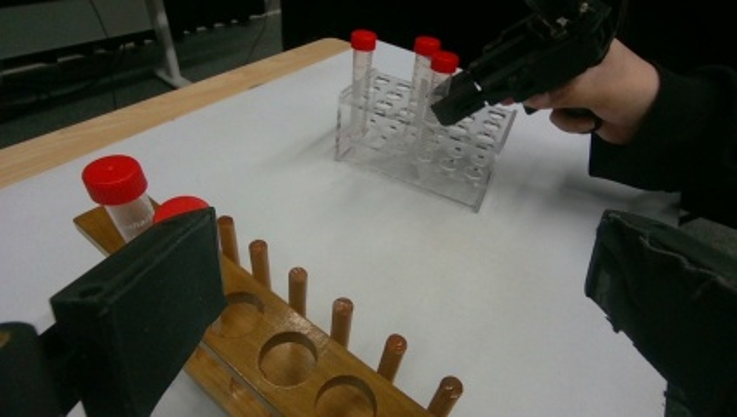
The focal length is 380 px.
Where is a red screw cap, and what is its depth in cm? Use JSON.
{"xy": [113, 178], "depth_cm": 14.8}
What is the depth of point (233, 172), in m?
0.365
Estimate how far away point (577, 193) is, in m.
0.393
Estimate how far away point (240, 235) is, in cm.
30.8
